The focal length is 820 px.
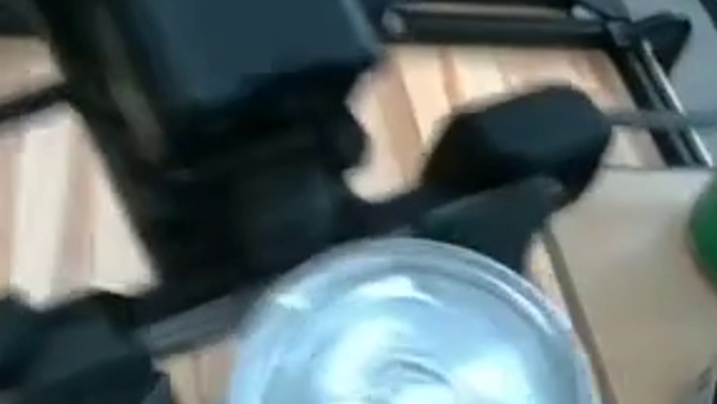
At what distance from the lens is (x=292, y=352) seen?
125 mm

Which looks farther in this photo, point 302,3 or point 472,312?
point 302,3

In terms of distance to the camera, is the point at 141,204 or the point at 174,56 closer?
the point at 174,56

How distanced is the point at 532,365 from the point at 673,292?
0.748 ft

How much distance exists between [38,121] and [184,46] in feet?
1.412

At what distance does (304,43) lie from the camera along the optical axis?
15.5 centimetres

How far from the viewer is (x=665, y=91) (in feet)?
2.096

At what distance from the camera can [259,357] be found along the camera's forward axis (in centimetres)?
12.3

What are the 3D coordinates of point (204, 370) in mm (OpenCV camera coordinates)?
(-81, 89, 425)

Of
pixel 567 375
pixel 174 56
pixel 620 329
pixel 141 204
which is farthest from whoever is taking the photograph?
pixel 620 329

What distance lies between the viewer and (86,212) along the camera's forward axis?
1.633ft

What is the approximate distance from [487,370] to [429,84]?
51.1 cm

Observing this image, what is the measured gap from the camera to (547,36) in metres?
0.667

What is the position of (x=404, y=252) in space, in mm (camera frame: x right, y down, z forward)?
(8, 8, 132)

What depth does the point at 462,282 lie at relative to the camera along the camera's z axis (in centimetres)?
13.2

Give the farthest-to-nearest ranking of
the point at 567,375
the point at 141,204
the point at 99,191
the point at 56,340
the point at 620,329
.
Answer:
1. the point at 99,191
2. the point at 620,329
3. the point at 141,204
4. the point at 56,340
5. the point at 567,375

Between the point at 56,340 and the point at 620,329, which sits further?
the point at 620,329

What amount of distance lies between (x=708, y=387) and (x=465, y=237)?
0.141m

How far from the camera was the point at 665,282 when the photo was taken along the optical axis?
0.332 meters

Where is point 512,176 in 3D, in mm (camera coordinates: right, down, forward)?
(39, -6, 203)

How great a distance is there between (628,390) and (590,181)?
111 mm

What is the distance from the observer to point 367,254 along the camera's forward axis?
0.132 m

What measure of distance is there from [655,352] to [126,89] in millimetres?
233
